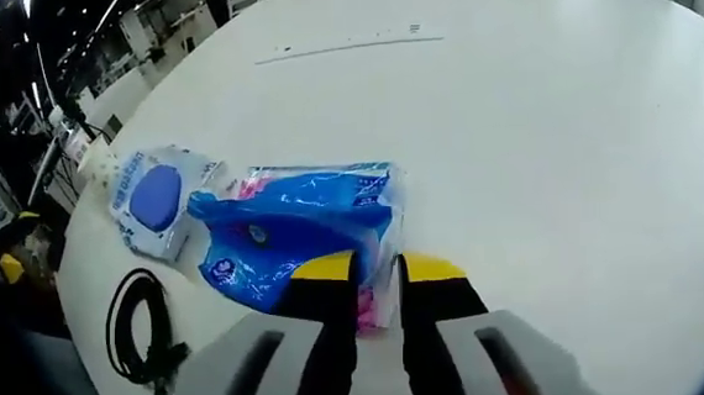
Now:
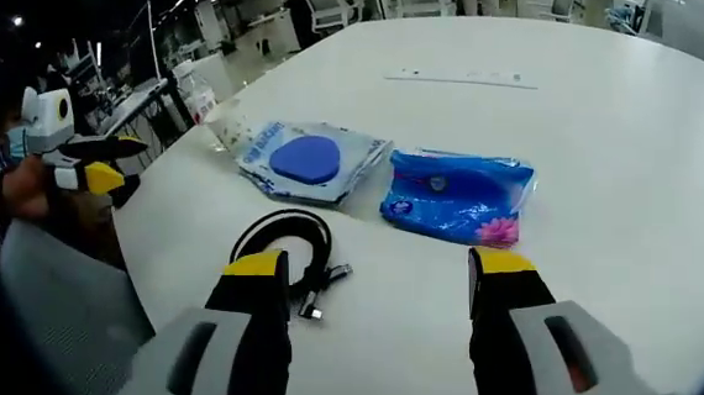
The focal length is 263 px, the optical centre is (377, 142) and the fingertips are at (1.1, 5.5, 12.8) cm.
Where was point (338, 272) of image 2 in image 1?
[180, 352]
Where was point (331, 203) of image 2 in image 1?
[167, 258]
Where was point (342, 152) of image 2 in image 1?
[183, 183]
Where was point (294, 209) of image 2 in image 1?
[141, 268]
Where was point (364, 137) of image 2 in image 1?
[201, 159]
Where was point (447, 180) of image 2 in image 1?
[266, 230]
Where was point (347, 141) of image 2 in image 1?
[187, 167]
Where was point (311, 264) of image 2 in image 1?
[152, 341]
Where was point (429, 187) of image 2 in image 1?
[249, 236]
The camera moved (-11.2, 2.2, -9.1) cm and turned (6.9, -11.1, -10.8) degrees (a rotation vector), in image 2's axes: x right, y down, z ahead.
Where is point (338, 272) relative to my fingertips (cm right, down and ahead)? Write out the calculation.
Same point in image 1: (180, 352)
Lens distortion: too large to triangulate
Estimated depth ≈ 19.4 cm
Right of the camera ≈ -3.1 cm
Down from the camera ≈ 10.6 cm
Offset = (right, down, depth) - fingertips = (-3.1, 10.6, 19.4) - (1.1, 5.5, 12.8) = (-4.2, 5.1, 6.6) cm
Between the fingers? no
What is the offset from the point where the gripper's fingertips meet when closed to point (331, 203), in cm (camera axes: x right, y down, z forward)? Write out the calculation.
Same point in image 1: (167, 258)
Lens distortion: too large to triangulate
Estimated depth ≈ 26.0 cm
Right of the camera ≈ -4.6 cm
Down from the camera ≈ 6.2 cm
Offset = (right, down, depth) - fingertips = (-4.6, 6.2, 26.0) - (1.1, 5.5, 12.8) = (-5.7, 0.7, 13.2) cm
Between the fingers? no
